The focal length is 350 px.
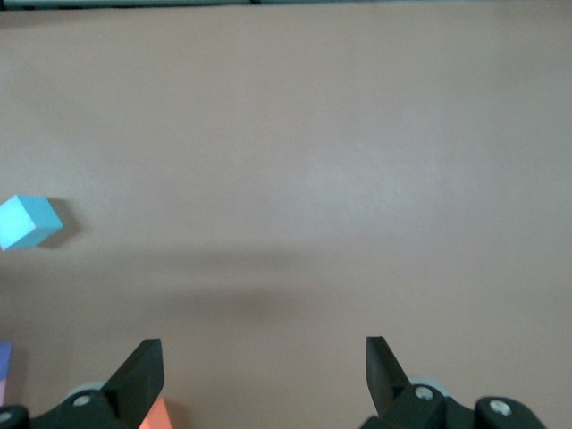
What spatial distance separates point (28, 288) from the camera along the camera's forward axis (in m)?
0.570

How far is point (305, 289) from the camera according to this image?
1.787 ft

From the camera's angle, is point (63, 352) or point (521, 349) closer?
point (521, 349)

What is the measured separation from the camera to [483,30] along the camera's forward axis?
528 millimetres

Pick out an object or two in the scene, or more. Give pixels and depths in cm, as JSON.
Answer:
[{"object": "loose light blue cube", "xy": [27, 221], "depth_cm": 50.9}]

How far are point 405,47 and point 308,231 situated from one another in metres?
0.324

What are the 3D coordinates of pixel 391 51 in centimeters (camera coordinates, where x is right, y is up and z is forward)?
(16.2, 25.7, 53.6)

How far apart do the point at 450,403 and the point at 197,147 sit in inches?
20.37

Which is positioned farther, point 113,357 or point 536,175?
point 113,357

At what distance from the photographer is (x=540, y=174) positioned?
0.524 metres

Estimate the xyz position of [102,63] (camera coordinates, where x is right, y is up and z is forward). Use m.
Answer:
(-0.304, 0.251, 0.562)

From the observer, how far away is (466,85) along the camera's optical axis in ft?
1.738

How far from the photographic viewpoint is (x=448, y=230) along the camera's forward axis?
532 millimetres

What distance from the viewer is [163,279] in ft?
1.828

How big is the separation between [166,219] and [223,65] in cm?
26.3

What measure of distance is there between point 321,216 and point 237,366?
0.275 meters

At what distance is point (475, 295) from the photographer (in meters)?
0.530
